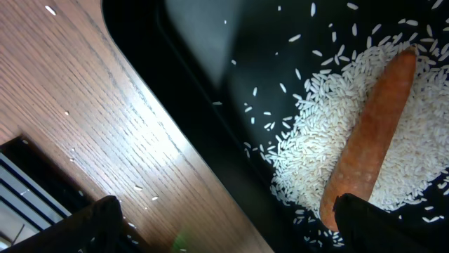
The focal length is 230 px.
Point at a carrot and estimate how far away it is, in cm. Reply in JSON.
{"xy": [358, 168], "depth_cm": 14.6}
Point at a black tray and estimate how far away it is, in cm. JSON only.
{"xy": [178, 44], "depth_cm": 14.7}
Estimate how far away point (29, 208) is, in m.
0.21
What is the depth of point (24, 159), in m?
0.20
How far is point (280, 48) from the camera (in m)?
0.14
